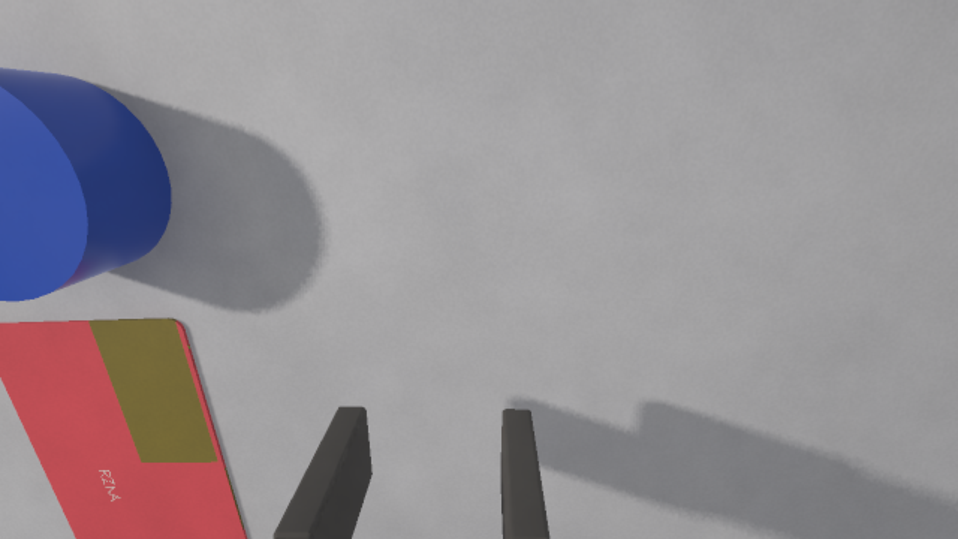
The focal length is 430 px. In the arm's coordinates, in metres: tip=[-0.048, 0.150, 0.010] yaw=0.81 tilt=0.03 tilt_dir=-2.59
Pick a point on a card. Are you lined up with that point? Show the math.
Card: pixel (120, 427)
Where the gripper would land: (446, 385)
Error right in the image ≈ -0.090 m
Error up in the image ≈ -0.016 m
Image right, in the arm's axes = (cos(yaw), sin(yaw)) = (cos(0.81), sin(0.81)) = (0.689, 0.724)
Image up, in the arm's axes = (-sin(yaw), cos(yaw)) = (-0.724, 0.689)
Move = error right × image right + error up × image up = -0.090 × (0.689, 0.724) + (-0.016) × (-0.724, 0.689) = (-0.050, -0.076) m
Goal = tip + move = (-0.048, 0.150) + (-0.050, -0.076) = (-0.098, 0.074) m
Distance to move = √((-0.050)² + (-0.076)²) = 0.091 m
Lined up (within 0.02 m)? 0.091 ≥ 0.02, so no
